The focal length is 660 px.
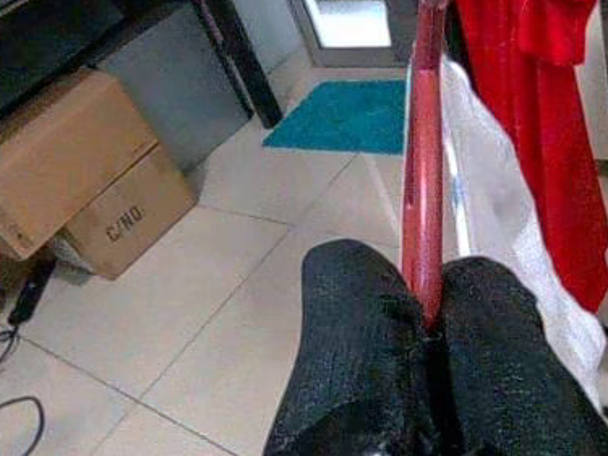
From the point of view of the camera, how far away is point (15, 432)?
149.5cm

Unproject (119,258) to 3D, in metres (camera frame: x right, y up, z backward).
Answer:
(-0.482, -0.081, -1.782)

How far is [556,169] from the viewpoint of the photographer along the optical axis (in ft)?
2.20

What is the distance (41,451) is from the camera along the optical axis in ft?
4.66

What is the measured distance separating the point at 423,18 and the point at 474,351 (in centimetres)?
5.6

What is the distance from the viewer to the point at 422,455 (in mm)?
65

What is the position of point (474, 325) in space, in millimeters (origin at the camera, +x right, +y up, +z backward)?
(20, -11, -75)

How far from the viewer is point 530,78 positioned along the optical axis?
0.62m

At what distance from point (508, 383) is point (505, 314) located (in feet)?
0.04

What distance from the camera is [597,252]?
75.3 centimetres

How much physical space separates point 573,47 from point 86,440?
1.22m

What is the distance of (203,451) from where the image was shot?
1.23 metres

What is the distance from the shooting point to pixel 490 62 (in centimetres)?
71.5

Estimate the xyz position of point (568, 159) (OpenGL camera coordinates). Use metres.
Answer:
(0.281, 0.072, -0.671)

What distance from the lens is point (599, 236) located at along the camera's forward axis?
29.65 inches
